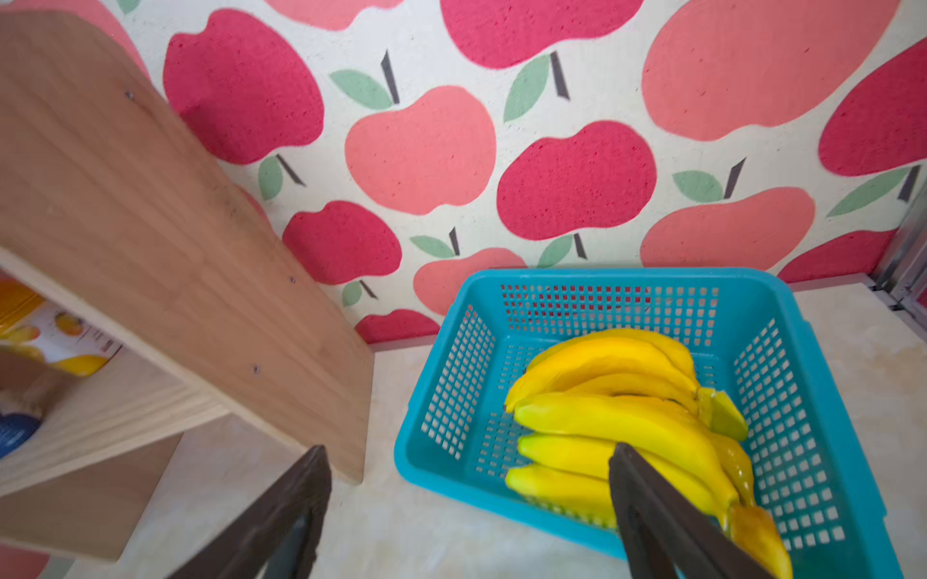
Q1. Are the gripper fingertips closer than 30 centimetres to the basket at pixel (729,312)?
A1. no

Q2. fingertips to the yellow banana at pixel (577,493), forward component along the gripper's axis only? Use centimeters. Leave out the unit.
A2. 10.4

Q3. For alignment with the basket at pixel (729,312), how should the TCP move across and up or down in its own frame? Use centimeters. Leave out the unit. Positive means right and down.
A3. (+28.1, +9.6)

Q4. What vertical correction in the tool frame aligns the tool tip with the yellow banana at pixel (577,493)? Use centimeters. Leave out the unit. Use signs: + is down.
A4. +17.7

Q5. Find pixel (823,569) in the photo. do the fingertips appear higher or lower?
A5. higher

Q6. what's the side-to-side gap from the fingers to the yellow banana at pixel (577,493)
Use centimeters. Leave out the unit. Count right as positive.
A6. +9.1

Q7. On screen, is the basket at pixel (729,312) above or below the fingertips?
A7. above

